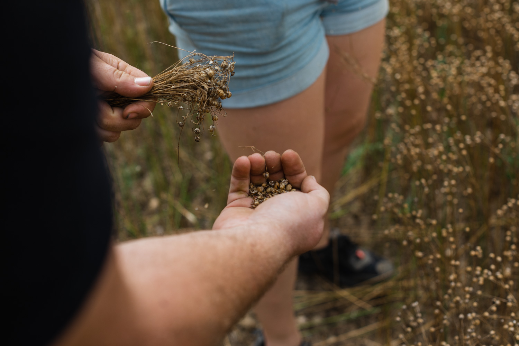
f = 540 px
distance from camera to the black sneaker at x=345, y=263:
1.298 m
